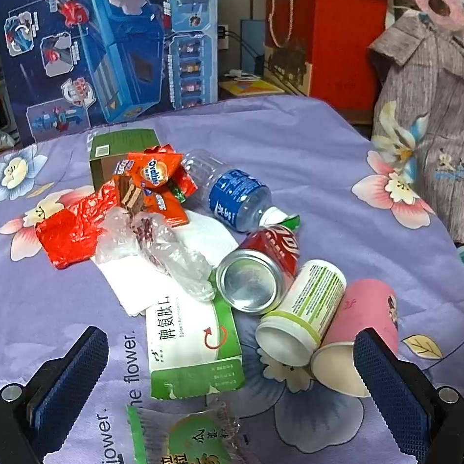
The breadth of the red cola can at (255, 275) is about 0.05 metres.
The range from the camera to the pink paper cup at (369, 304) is 0.22 metres.
